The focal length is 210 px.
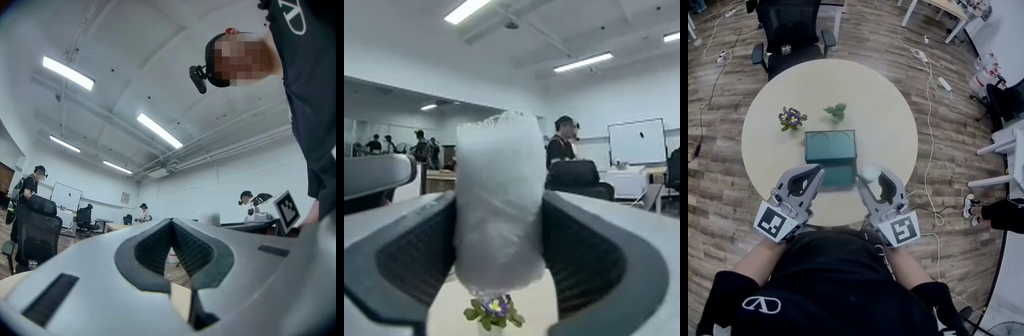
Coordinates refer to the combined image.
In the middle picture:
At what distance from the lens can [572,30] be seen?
11.660 feet

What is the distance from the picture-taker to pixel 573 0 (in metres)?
2.681

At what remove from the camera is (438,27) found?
336.1 centimetres

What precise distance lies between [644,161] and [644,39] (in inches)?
103.17

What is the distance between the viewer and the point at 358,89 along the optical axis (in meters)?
4.769

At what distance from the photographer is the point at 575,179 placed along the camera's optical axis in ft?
4.875

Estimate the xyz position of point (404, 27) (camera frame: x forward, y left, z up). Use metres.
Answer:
(2.904, 1.923, 2.333)

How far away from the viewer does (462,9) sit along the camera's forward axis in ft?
6.364

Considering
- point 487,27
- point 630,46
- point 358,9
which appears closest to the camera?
point 358,9

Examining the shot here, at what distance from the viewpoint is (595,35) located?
355.8cm

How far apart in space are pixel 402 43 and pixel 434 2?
0.926 m

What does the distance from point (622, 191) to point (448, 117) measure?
5447mm

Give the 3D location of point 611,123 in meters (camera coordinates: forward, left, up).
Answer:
(4.765, -2.329, 0.936)

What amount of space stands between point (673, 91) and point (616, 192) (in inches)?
136.71

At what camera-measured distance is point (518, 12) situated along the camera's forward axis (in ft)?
9.313

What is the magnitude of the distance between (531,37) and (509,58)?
1.076 m

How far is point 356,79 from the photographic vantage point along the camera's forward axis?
262.1 cm

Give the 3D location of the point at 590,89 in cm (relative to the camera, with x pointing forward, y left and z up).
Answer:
(493.4, -201.1, 185.9)

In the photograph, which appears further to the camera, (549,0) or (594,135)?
(594,135)

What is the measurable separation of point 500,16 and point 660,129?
13.107 ft

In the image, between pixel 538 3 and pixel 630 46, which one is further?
pixel 630 46

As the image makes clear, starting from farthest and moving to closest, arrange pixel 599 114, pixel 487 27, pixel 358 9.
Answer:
pixel 599 114, pixel 487 27, pixel 358 9

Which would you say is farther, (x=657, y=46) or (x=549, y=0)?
(x=657, y=46)
